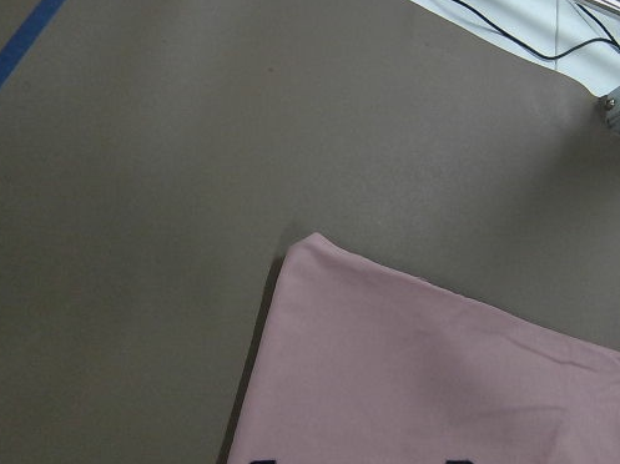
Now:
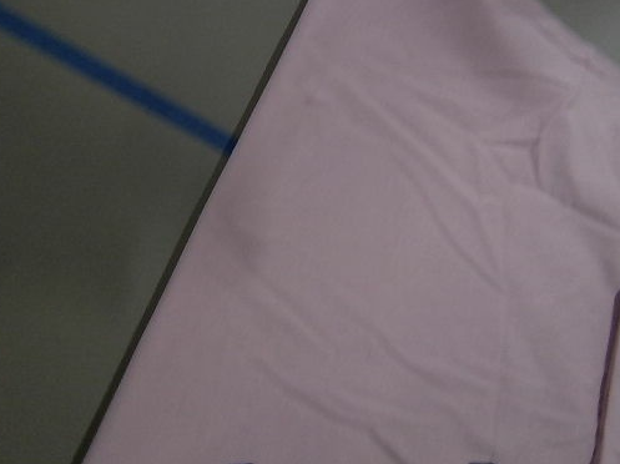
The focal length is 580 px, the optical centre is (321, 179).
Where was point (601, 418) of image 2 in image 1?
out of view
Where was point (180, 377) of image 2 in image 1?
out of view
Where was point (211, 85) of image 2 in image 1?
out of view
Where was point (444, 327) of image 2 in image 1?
out of view
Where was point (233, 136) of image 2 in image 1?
out of view
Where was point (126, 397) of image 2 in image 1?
out of view
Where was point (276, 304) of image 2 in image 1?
out of view
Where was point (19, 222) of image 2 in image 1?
out of view
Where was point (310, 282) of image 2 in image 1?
out of view
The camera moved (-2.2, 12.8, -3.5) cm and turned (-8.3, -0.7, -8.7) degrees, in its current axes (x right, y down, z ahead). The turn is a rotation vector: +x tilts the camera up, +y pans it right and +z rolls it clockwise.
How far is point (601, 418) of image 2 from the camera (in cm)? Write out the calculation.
Same point in image 1: out of view, so can't triangulate
Estimated depth ≈ 32.6 cm
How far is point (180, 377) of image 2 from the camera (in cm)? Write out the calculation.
Same point in image 1: out of view, so can't triangulate
Estimated depth ≈ 23.8 cm
